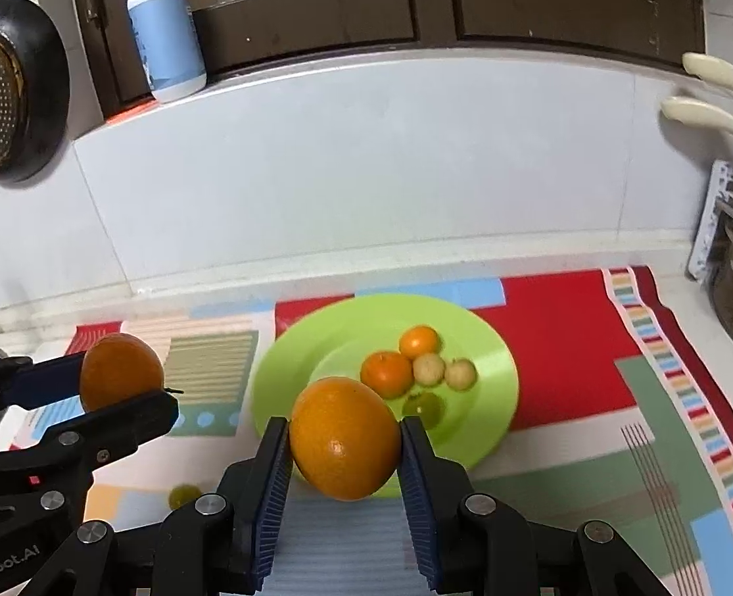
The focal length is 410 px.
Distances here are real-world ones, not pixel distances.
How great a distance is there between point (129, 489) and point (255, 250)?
0.266 metres

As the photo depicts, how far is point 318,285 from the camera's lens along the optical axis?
16.52 inches

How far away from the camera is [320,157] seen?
1.169 feet

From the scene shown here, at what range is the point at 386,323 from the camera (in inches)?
15.20

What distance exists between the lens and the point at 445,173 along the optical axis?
1.208ft

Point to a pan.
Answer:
[3, 104]

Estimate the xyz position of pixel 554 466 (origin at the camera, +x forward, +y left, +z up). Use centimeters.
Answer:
(25.3, -13.8, -11.9)

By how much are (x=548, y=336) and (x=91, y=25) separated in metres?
0.591

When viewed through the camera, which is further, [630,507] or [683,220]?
[683,220]

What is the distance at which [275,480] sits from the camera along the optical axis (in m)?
0.086

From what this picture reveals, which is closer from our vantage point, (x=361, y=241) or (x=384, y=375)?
(x=384, y=375)

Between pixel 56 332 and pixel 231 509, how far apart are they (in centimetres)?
55.4

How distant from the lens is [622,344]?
1.108 feet

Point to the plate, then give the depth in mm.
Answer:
(299, 354), 360 mm

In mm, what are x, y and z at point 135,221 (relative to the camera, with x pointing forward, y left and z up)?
(383, 249, 86)

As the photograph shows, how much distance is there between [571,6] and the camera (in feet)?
1.019

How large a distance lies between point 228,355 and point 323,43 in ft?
1.091

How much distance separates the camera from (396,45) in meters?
0.351

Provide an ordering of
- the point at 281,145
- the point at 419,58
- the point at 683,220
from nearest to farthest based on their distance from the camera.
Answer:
the point at 419,58 → the point at 281,145 → the point at 683,220
